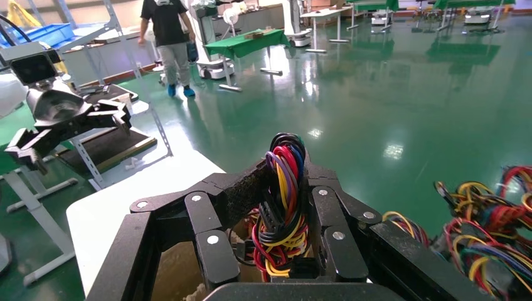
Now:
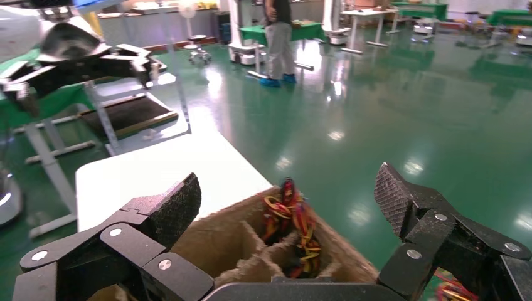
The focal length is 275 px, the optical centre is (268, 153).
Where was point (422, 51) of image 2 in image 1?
[382, 41]
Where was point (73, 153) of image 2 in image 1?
[56, 193]
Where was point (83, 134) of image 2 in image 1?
[62, 172]
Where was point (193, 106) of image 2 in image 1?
[170, 128]
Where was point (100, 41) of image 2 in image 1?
[80, 97]
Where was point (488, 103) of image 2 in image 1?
[447, 82]
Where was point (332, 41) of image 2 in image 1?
[296, 43]
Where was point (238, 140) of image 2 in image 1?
[218, 154]
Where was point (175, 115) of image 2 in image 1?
[154, 140]
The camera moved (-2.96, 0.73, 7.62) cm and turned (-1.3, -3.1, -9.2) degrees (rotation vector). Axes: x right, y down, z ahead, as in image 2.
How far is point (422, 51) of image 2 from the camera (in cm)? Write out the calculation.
Match in image 1: (382, 41)
Lens distortion: small
Without the rotation = (382, 41) rotated by (1.3, 3.1, 9.2) degrees = (419, 52)
Parallax in x = 419 − 422 = -3 px, too small to triangulate
Depth by eye ≈ 499.4 cm
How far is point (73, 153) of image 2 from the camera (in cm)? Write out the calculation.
Match in image 1: (56, 193)
Lens distortion: small
Without the rotation = (56, 193) rotated by (1.3, 3.1, 9.2) degrees = (76, 153)
Parallax in x = 76 − 73 = 3 px, too small to triangulate
Depth by eye ≈ 237.7 cm
